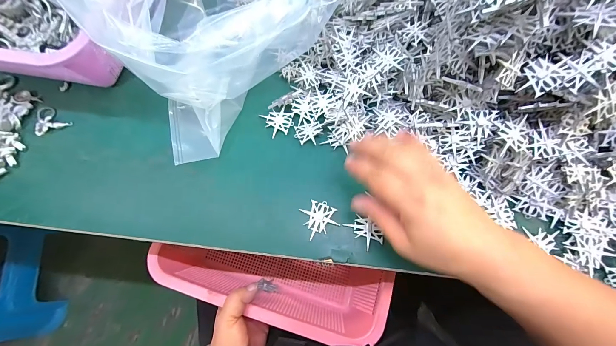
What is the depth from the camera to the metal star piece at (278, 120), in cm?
30.3
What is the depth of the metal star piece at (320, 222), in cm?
26.6
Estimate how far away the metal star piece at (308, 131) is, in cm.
29.6
